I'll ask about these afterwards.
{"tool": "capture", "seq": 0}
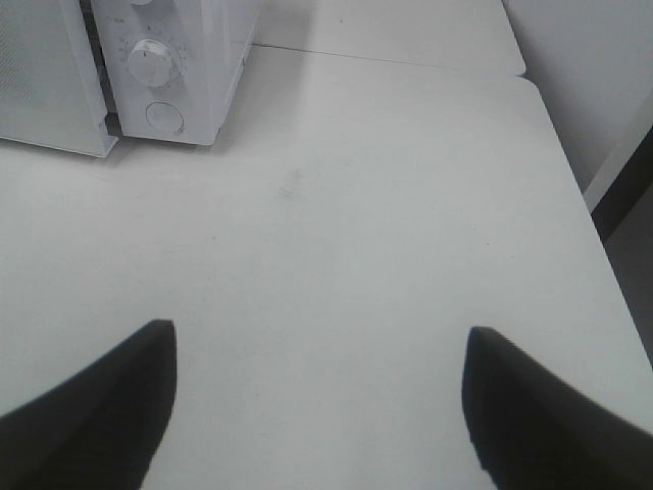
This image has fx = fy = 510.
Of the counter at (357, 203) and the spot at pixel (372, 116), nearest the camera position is the counter at (357, 203).
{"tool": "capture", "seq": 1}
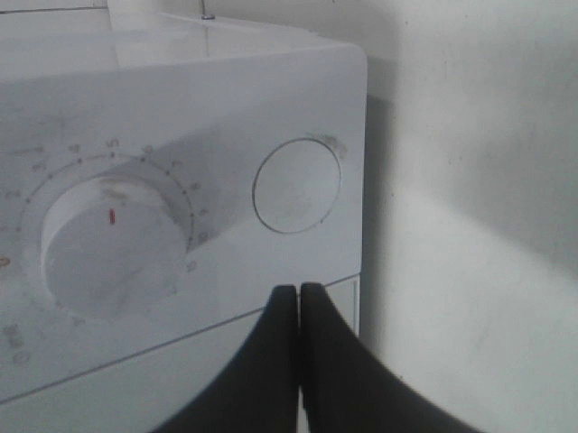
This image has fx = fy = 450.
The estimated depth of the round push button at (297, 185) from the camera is 6 inches.
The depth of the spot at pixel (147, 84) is 5 inches.
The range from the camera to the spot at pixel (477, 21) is 5 inches.
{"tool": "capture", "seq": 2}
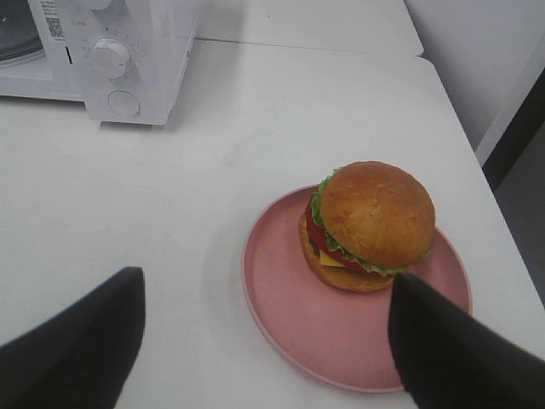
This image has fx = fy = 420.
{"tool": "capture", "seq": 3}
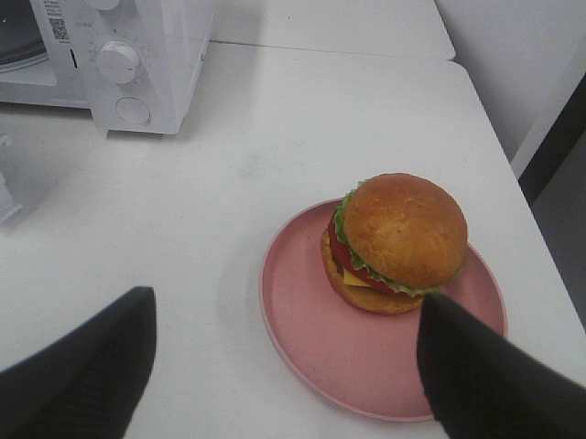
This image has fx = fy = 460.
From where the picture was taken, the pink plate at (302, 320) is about 14 inches away.
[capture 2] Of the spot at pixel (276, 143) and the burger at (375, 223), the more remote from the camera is the spot at pixel (276, 143).
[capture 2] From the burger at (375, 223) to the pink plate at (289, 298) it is 4 inches.
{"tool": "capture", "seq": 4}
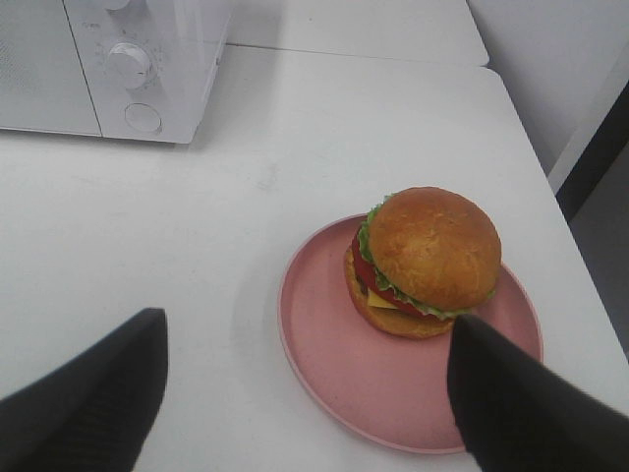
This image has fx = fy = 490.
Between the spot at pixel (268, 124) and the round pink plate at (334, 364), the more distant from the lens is the spot at pixel (268, 124).
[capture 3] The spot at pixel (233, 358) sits 14 inches from the camera.
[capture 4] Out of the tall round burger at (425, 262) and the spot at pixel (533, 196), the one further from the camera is the spot at pixel (533, 196).
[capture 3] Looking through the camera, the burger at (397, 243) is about 13 inches away.
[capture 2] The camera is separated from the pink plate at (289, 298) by 14 inches.
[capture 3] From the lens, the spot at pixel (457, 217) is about 13 inches away.
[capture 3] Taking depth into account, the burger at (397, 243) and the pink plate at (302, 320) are 4 inches apart.
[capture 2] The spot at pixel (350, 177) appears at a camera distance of 14 inches.
